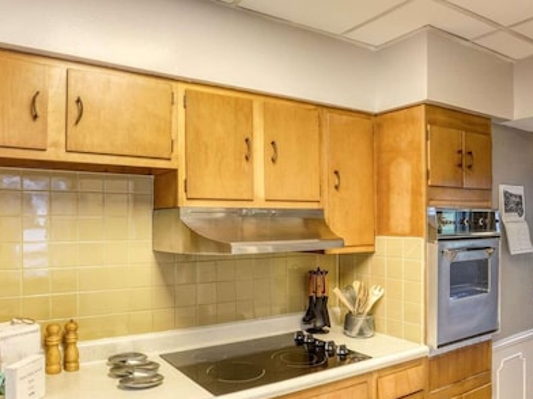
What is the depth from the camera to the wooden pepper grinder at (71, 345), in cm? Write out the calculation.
Edges: (71, 319), (71, 372)
True size across the line of sight ≈ 22.4 cm
Apparent size = 372 - 319 = 53 px
Focal length ≈ 450 px
Depth = focal length · true size / apparent size = 450 · 22.4 / 53 = 190.2 cm
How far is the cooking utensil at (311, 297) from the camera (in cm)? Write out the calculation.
Edges: (313, 269), (307, 324)
True size across the line of sight ≈ 31.6 cm
Apparent size = √((313 - 307)² + (324 - 269)²) = 55 px
Depth = focal length · true size / apparent size = 450 · 31.6 / 55 = 258.5 cm
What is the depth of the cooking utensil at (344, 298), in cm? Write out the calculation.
Edges: (336, 287), (354, 312)
True size across the line of sight ≈ 17.6 cm
Apparent size = √((354 - 336)² + (312 - 287)²) = 31 px
Depth = focal length · true size / apparent size = 450 · 17.6 / 31 = 255.5 cm
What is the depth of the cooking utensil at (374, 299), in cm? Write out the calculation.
Edges: (383, 288), (364, 312)
True size across the line of sight ≈ 16.9 cm
Apparent size = √((383 - 364)² + (312 - 288)²) = 31 px
Depth = focal length · true size / apparent size = 450 · 16.9 / 31 = 245.3 cm
